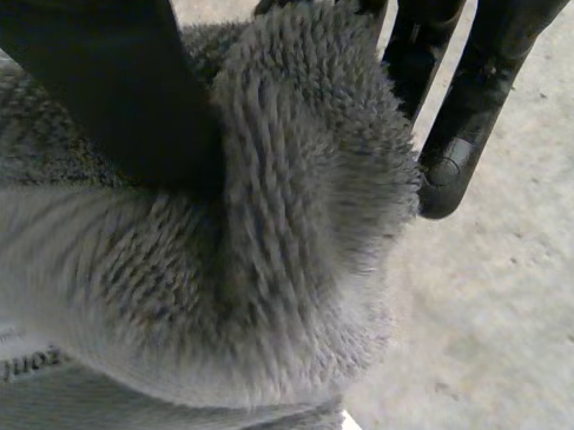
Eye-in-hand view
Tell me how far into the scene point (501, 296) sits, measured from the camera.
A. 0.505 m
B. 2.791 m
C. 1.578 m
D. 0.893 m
A
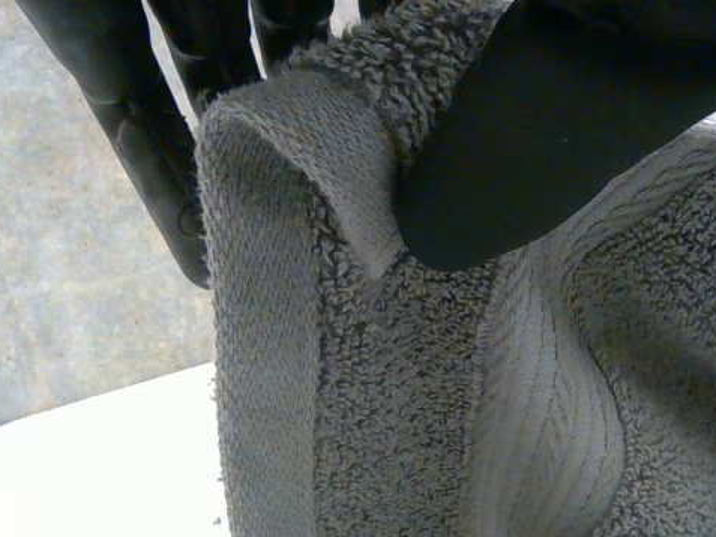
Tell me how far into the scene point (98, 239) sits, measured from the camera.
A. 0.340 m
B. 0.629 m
B
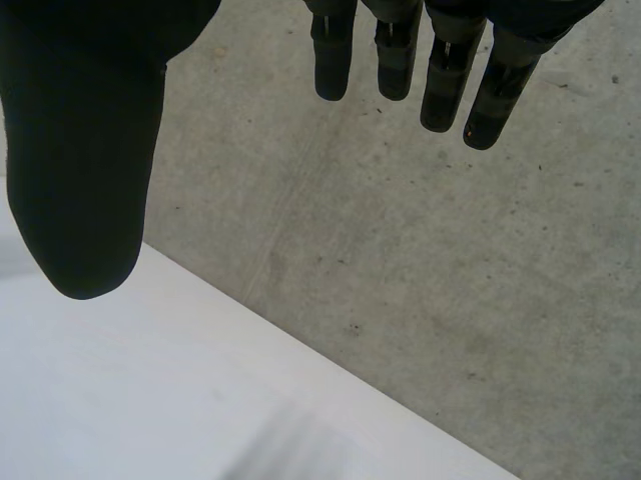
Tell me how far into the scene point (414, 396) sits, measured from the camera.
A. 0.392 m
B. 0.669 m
B
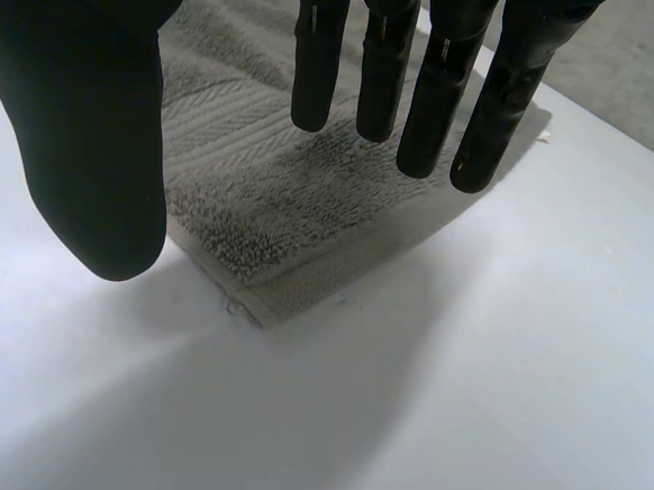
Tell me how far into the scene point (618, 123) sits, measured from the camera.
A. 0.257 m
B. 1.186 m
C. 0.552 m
C
